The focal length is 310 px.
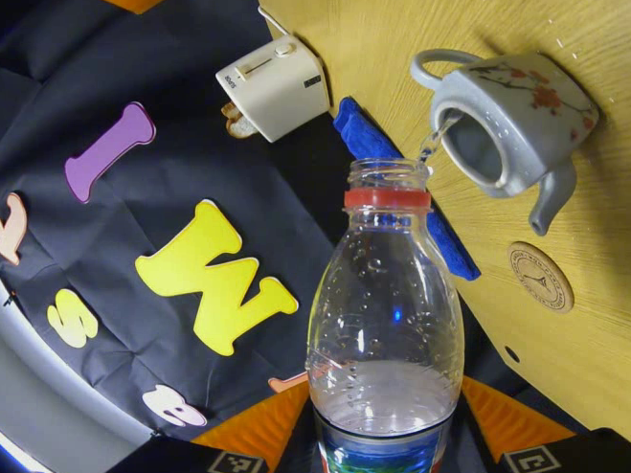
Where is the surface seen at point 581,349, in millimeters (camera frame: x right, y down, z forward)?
(301, 150, 231)

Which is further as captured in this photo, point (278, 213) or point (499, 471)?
point (278, 213)

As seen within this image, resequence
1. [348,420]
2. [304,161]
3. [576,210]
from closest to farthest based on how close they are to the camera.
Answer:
[348,420] < [576,210] < [304,161]

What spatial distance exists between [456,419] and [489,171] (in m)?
0.12

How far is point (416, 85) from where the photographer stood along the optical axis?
0.25 meters

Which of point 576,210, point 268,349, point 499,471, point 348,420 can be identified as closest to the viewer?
point 499,471

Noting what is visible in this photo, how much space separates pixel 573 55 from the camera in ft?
0.26

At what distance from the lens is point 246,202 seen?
2.110 ft

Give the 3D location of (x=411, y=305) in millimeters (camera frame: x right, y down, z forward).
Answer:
(28, 24, 86)

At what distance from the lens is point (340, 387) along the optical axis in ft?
0.29

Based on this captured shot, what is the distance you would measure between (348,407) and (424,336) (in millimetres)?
38

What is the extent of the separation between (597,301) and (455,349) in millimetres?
206

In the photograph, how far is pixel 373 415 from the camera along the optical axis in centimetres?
8.3

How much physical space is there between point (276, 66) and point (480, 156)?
0.40 meters

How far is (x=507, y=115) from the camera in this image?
0.290ft

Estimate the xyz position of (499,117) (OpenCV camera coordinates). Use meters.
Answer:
(0.065, -0.053, 0.091)

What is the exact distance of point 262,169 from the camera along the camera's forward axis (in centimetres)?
62.9

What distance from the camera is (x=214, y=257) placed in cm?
66.9

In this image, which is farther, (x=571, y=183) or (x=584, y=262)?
(x=584, y=262)

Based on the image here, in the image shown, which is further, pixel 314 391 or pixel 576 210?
pixel 576 210

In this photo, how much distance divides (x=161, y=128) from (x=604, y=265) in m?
0.82

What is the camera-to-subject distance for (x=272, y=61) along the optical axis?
40.1 cm

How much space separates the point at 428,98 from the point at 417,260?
0.23 m
